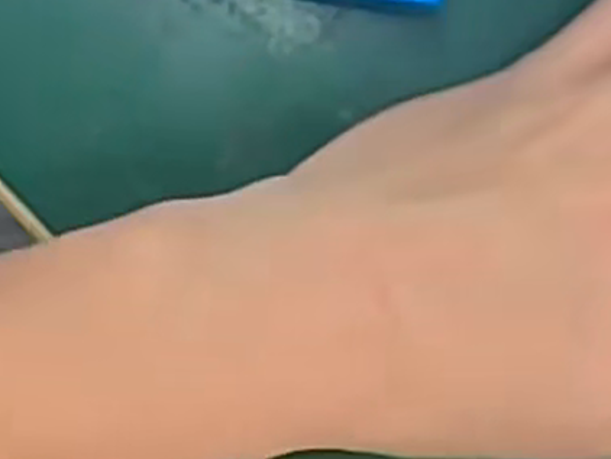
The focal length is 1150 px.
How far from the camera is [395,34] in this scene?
0.279 m

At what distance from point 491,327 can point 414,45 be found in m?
0.084

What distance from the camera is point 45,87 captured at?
27.6cm

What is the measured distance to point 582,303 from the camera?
0.743 feet

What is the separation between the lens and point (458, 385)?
22.7 centimetres

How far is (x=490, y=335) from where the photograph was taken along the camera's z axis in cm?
22.7

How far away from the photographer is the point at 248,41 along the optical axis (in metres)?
0.278

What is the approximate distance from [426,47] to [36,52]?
0.308ft

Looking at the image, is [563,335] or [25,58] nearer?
[563,335]

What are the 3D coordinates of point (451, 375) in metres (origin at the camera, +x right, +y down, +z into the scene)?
(0.029, 0.029, 0.227)

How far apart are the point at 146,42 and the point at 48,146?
0.034m

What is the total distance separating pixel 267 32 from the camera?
10.94 inches

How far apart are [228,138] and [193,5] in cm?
3.4

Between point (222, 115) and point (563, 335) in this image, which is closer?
point (563, 335)

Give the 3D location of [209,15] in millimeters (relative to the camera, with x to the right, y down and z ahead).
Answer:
(-23, -52, 278)

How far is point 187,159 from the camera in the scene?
0.912ft

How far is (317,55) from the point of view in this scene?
27.8 cm

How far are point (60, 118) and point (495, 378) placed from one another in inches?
4.78

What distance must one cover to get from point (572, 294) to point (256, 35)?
0.103 meters

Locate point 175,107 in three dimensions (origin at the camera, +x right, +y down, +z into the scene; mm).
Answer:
(-31, -30, 279)
